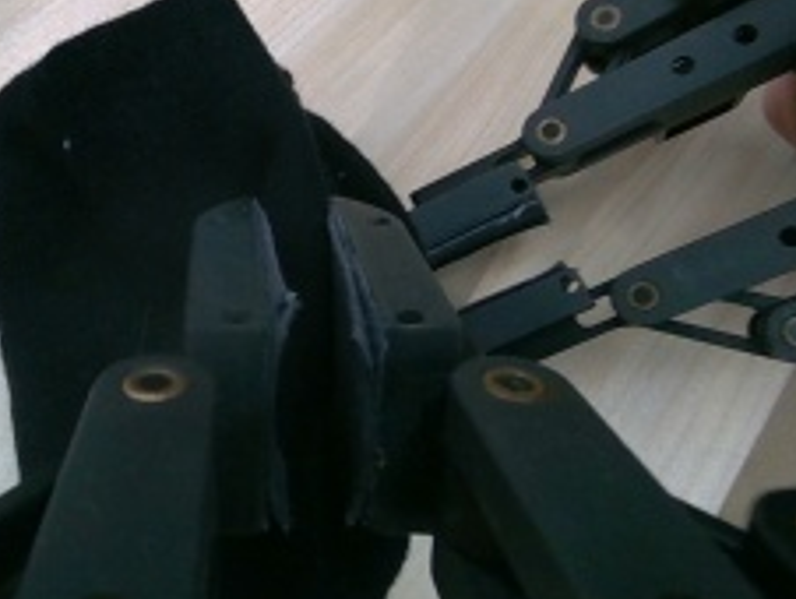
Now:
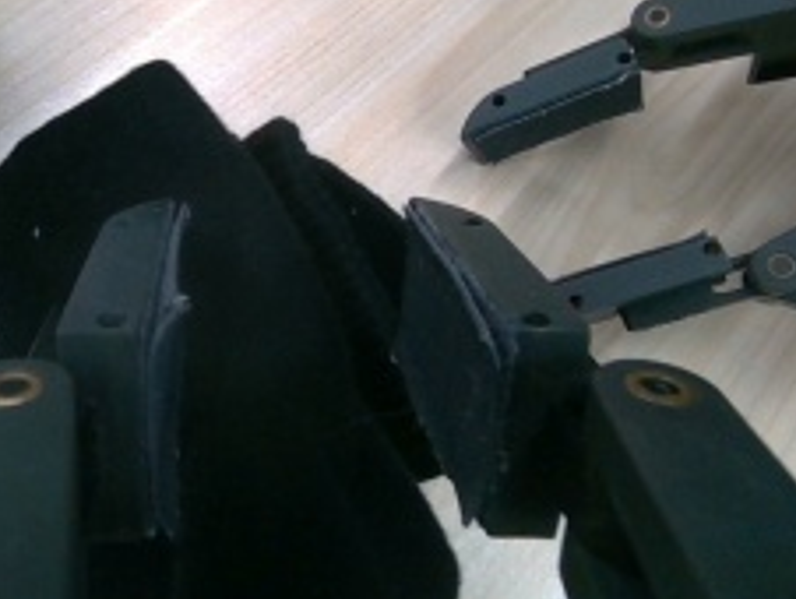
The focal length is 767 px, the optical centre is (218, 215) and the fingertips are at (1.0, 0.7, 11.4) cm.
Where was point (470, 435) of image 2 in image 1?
[356, 432]
